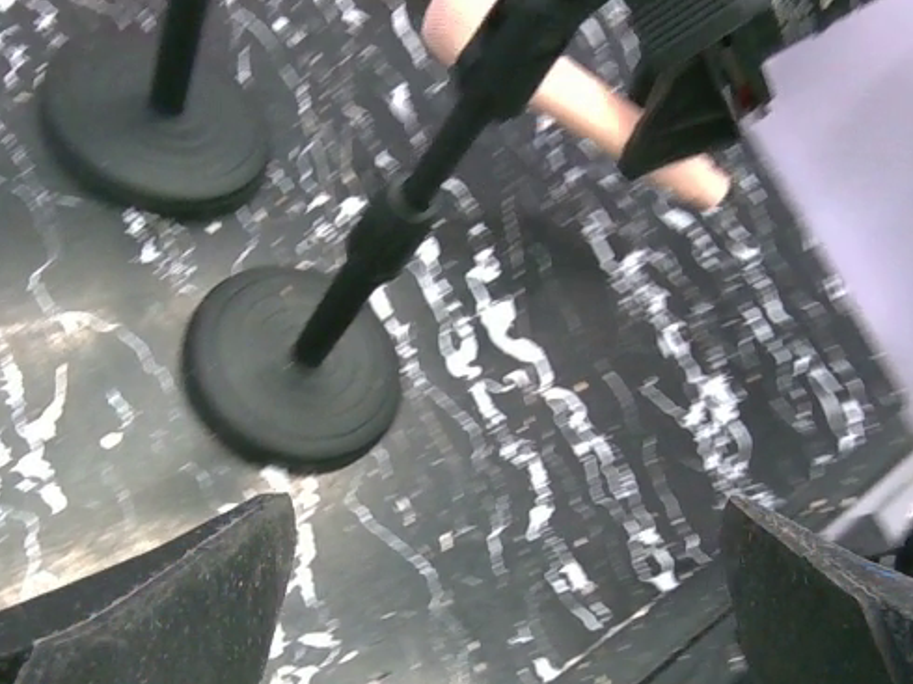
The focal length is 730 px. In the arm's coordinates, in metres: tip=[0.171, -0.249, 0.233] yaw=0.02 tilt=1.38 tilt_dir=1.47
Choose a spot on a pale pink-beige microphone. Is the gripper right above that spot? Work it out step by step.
Pale pink-beige microphone: pixel (576, 99)
Spot straight below the gripper: (242, 659)
Offset right in the picture: about 0.114 m
Offset up in the picture: about 0.321 m
Picture right, in the arm's axes = (cos(yaw), sin(yaw)) = (cos(0.02), sin(0.02)) = (1.000, 0.020)
Picture up, in the arm's axes = (-sin(yaw), cos(yaw)) = (-0.020, 1.000)
Move = offset right * picture right + offset up * picture up = 0.114 * (1.000, 0.020) + 0.321 * (-0.020, 1.000) = (0.108, 0.323) m
Goal = tip + move = (0.171, -0.249) + (0.108, 0.323) = (0.279, 0.074) m
Length of the move = sqrt(0.108^2 + 0.323^2) = 0.341 m
Lined up (within 0.02 m)? 0.341 >= 0.02, so no
